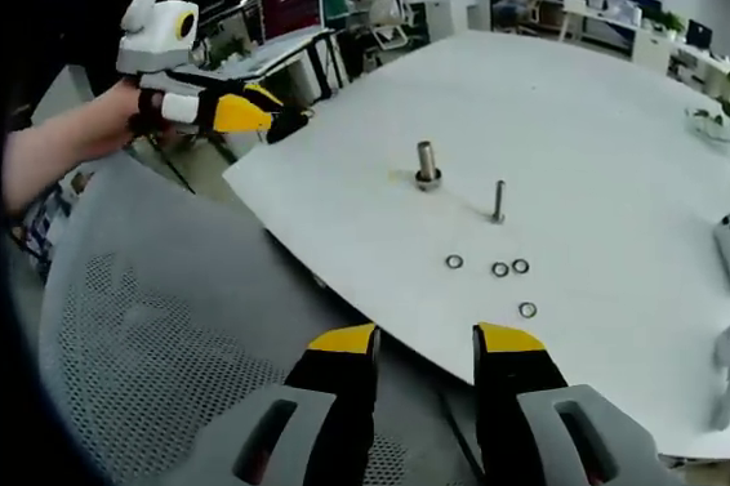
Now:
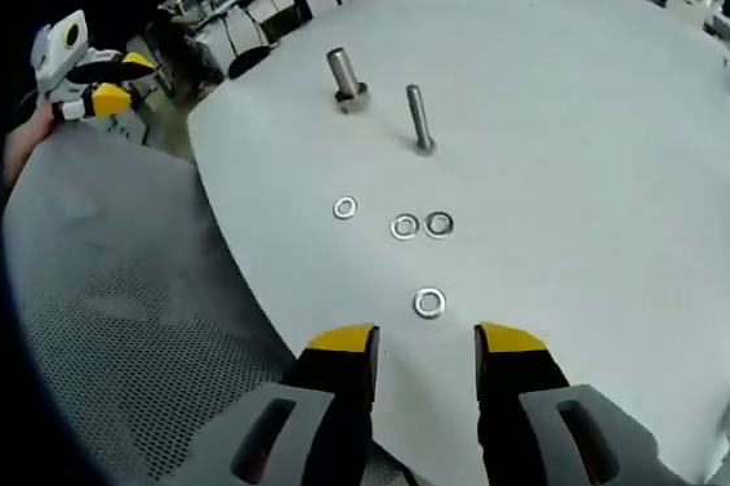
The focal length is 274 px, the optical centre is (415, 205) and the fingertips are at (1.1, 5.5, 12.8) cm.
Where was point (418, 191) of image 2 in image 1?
[501, 248]
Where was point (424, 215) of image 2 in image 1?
[510, 262]
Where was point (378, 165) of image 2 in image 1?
[467, 232]
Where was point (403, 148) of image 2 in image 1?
[480, 219]
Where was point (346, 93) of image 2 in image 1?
[424, 176]
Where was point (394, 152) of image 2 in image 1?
[474, 222]
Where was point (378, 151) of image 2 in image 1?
[461, 222]
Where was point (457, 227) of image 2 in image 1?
[531, 267]
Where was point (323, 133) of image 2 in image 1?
[408, 206]
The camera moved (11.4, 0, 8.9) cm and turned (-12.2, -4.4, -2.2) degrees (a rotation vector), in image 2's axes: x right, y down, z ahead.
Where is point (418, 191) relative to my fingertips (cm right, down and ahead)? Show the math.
Same point in image 1: (501, 248)
Lens distortion: small
Without the rotation = (501, 248) rotated by (12.2, 4.4, 2.2) degrees = (523, 193)
Shift in x = 523 - 418 = 105 px
Pixels from centre = 523 - 415 = 108 px
Depth = (focal length * move right - pixels from centre * move ahead) / shift = (274 * 11.4 - 108 * 8.9) / 105 = (3123.6 - 961.2) / 105 = 2162.4 / 105 = 20.6 cm
Right of the camera = (x - centre x) * depth / focal length = (418 - 415) * 20.6 / 274 = 0.2 cm
Down from the camera = (y - centre y) * depth / focal length = (191 - 205) * 20.6 / 274 = -1.1 cm
Offset = (right, down, depth) - fingertips = (0.2, -1.1, 20.6) - (1.1, 5.5, 12.8) = (-0.9, -6.6, 7.8) cm
Would the fingertips close on that exact spot? no
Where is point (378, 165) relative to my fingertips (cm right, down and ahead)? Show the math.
Same point in image 1: (467, 232)
Lens distortion: small
Without the rotation = (467, 232) rotated by (12.2, 4.4, 2.2) degrees = (489, 176)
Shift in x = 489 - 378 = 111 px
Pixels from centre = 489 - 415 = 74 px
Depth = (focal length * move right - pixels from centre * move ahead) / shift = (274 * 11.4 - 74 * 8.9) / 111 = (3123.6 - 658.6) / 111 = 2465 / 111 = 22.2 cm
Right of the camera = (x - centre x) * depth / focal length = (378 - 415) * 22.2 / 274 = -3.0 cm
Down from the camera = (y - centre y) * depth / focal length = (165 - 205) * 22.2 / 274 = -3.2 cm
Offset = (right, down, depth) - fingertips = (-3.0, -3.2, 22.2) - (1.1, 5.5, 12.8) = (-4.1, -8.7, 9.4) cm
Would the fingertips close on that exact spot? no
